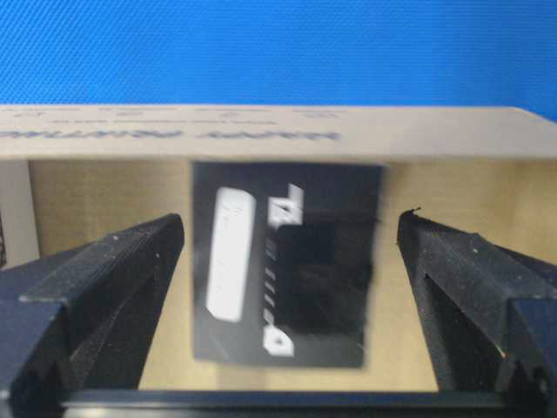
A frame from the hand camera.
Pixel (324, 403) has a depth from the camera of 7 centimeters.
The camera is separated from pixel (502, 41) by 17 centimeters.
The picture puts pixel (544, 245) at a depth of 19 centimeters.
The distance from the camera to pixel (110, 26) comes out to 17 centimeters.
